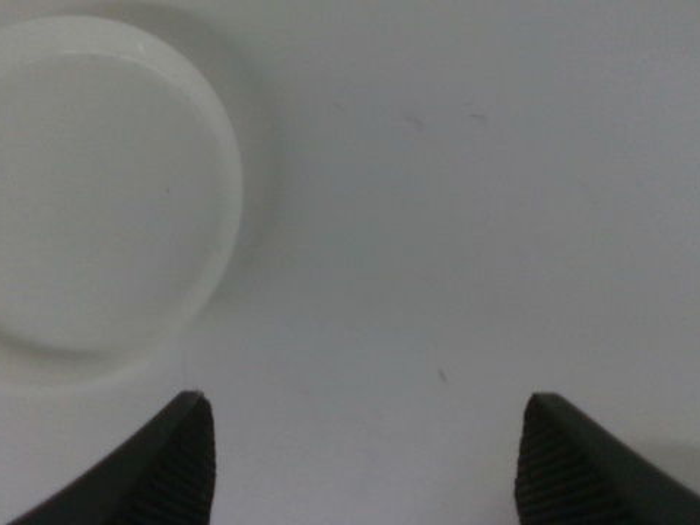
How far is the surface at <619, 235> away from the surface at <241, 130> (cm)? Roughly is fine. Return JSON.
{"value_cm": 20}
What is the distance between the camera and the surface at <444, 263> (cm)? Roughly is fine. Return JSON.
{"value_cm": 33}
How far away from the viewer does the surface at <575, 145> sit (cm)? Roughly is fine. Return JSON.
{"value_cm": 34}
How far away from the viewer does the surface at <619, 235> sit (cm)? Roughly is fine. Return JSON.
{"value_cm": 33}
